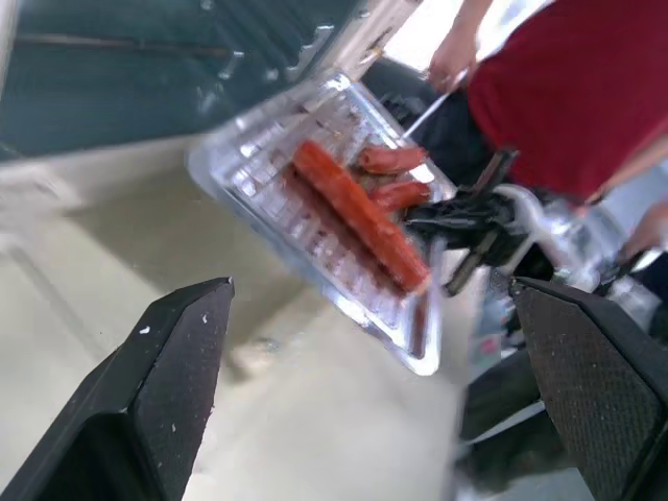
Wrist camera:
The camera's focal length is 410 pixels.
distance the surface at <463, 115> to the surface at <641, 447> - 92.3 cm
the surface at <82, 194> depth (from camera) - 23.5 cm
nearest pick (the surface at <463, 115>, the surface at <377, 197>) - The surface at <377, 197>
the surface at <449, 380> depth from viewpoint - 38.3 cm
range to the surface at <233, 434> - 21.9 cm
